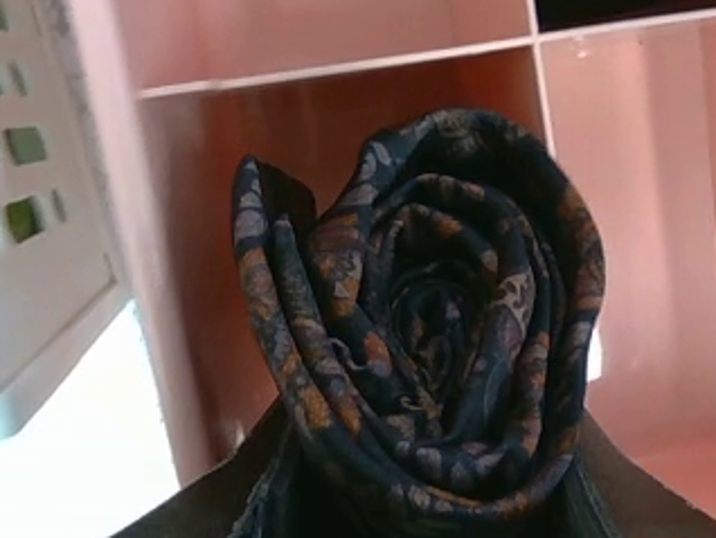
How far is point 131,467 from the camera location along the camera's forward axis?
214mm

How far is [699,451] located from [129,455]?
14.1cm

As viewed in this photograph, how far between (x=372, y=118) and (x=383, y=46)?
16 mm

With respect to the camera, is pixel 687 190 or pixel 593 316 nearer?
pixel 593 316

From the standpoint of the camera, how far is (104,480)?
21.4cm

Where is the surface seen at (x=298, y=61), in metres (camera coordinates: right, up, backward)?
(-0.012, 0.044, -0.192)

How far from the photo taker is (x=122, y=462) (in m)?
0.21

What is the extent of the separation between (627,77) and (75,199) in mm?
124

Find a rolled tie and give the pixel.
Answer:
(426, 327)

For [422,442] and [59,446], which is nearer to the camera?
[422,442]

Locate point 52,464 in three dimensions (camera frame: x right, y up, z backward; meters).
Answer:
(-0.071, -0.046, -0.213)

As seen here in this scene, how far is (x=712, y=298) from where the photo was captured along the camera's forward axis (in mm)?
210

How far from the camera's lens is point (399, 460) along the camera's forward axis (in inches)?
4.13

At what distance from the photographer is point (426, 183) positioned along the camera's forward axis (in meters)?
0.13

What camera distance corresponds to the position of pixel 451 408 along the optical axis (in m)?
0.11

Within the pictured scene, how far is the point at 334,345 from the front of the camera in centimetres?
11.5
